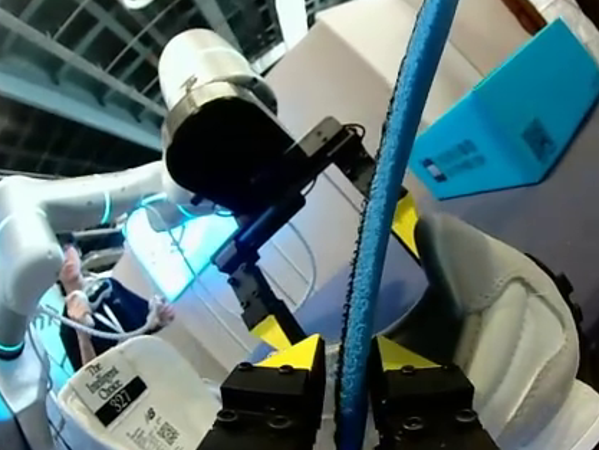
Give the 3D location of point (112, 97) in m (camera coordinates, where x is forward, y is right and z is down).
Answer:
(3.998, -3.184, -2.056)

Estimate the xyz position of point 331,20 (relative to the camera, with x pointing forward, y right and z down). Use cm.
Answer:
(153.8, 14.3, -124.3)

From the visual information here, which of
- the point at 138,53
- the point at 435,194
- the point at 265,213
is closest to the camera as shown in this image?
the point at 265,213

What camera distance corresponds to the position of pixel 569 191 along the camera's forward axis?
21.1cm

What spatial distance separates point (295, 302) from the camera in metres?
2.117

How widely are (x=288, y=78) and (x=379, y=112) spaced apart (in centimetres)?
65.2

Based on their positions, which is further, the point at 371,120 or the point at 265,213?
the point at 371,120

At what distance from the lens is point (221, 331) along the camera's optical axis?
1.940 metres

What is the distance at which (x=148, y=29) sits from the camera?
3.480 meters

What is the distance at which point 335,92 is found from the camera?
170.8 centimetres

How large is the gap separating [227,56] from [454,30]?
2.101m

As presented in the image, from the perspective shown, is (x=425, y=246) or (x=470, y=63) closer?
(x=425, y=246)

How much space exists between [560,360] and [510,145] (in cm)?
31.4

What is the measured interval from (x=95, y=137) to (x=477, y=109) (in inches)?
214.87

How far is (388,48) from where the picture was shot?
1.567 meters

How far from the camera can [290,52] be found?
1731 millimetres

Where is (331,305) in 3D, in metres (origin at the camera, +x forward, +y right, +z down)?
(0.639, 0.066, 0.175)

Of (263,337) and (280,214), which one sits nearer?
(263,337)

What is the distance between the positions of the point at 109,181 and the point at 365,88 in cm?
149.4

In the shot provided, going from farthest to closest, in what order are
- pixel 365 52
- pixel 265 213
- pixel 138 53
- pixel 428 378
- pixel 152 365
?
pixel 138 53 → pixel 365 52 → pixel 265 213 → pixel 152 365 → pixel 428 378

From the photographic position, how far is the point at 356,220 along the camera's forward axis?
6.347 feet

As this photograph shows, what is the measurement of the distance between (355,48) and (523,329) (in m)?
1.812

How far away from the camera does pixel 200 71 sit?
243 millimetres
